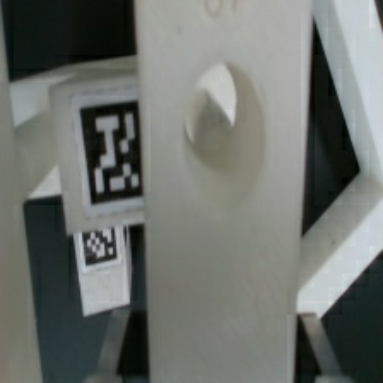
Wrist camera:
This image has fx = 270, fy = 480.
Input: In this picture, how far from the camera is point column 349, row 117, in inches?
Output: 8
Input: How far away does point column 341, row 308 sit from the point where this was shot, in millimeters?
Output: 230
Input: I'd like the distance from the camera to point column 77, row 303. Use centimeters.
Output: 21
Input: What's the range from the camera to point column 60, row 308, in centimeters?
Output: 21
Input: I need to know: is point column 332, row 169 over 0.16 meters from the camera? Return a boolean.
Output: True
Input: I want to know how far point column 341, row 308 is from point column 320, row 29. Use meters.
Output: 0.13
